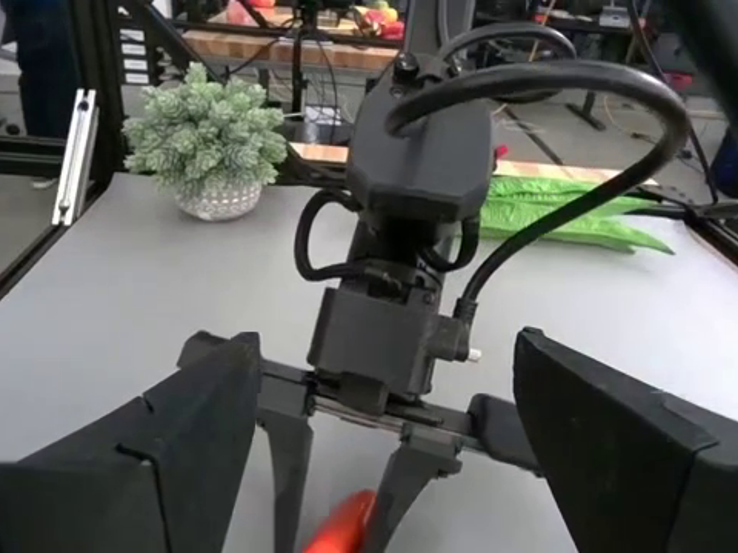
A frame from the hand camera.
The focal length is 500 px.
Q: Which has the larger depth value, pixel (x=345, y=39) or pixel (x=572, y=304)?
A: pixel (x=345, y=39)
Q: What distance is there between pixel (x=660, y=521) and pixel (x=345, y=39) in cm?
A: 154.9 centimeters
Q: How far does pixel (x=660, y=521) lie from the point of view of this shot in cm?
A: 6.6 centimeters
Q: the camera and pixel (x=69, y=174) more than 80 centimeters apart?
A: no
Q: Give the depth of pixel (x=152, y=248) relative to the camera. In cm, please.
A: 46.8 centimeters
Q: how far away is pixel (x=651, y=238) from the camera in this shot
In cm, please.
A: 54.6 centimeters
Q: How far is pixel (x=523, y=347) from where the picture was taken in cm?
A: 10.1 centimeters
Q: How far is it from pixel (x=651, y=238) over to pixel (x=572, y=304) in cm?
A: 15.6 centimeters
